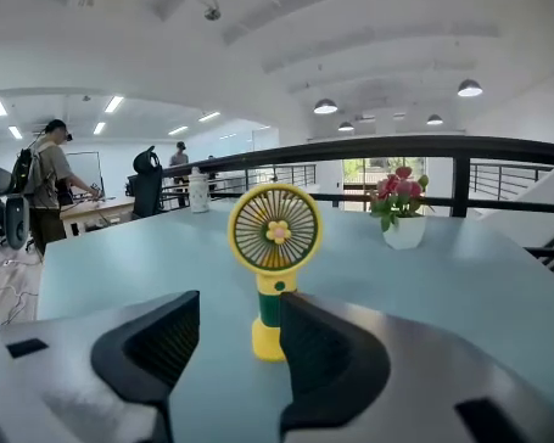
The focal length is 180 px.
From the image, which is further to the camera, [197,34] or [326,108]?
[326,108]

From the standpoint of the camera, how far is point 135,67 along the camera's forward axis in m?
1.433

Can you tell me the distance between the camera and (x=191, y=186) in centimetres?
69.8

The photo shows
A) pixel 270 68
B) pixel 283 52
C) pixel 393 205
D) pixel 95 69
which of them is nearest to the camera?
pixel 393 205

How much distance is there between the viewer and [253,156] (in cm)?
91.7

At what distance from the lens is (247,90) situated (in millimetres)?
3420

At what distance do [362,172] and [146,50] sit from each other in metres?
7.685

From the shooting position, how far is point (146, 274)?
0.280 m

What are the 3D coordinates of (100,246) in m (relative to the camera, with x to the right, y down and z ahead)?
(-0.484, 0.087, 0.371)

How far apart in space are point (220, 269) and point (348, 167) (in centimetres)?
789.8

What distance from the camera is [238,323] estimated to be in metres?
0.201

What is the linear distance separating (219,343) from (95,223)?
59.92 inches

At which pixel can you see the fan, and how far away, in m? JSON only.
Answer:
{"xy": [272, 246], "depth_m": 0.142}

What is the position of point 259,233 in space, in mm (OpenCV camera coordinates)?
(-13, 9, 138)

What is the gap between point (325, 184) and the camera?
761.0 cm

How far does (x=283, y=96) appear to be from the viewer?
472.3 centimetres

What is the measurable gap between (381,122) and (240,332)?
6665 mm

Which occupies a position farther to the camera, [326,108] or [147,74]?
[326,108]
